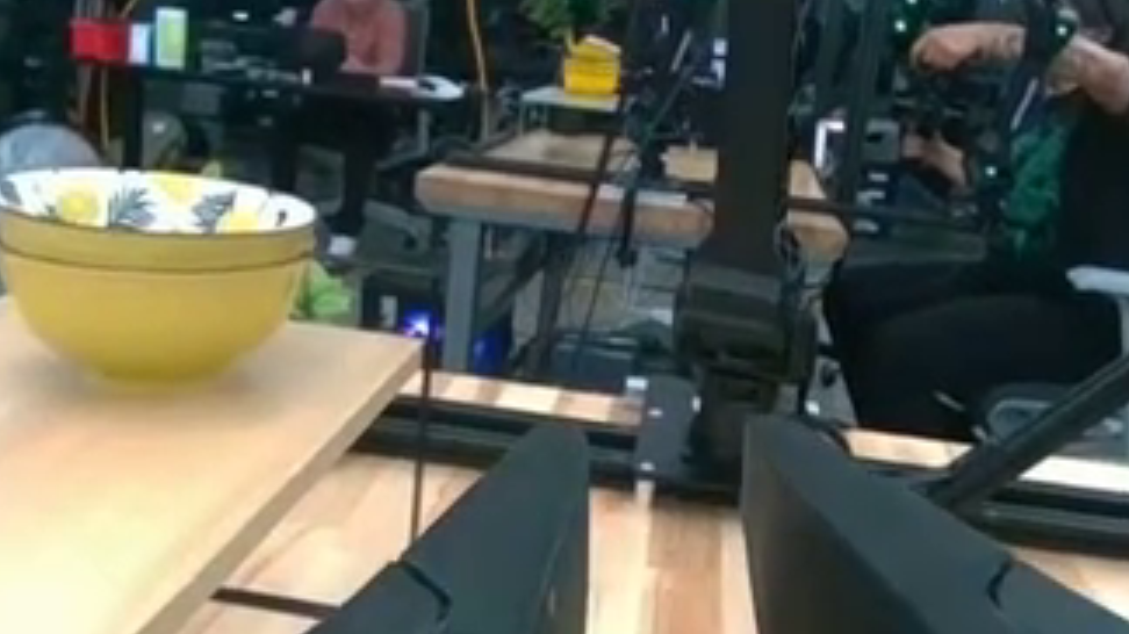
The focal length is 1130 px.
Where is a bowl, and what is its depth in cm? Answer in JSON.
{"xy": [158, 325], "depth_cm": 39.0}
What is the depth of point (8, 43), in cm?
430.8
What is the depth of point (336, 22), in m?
3.94
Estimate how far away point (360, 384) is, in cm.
46.3
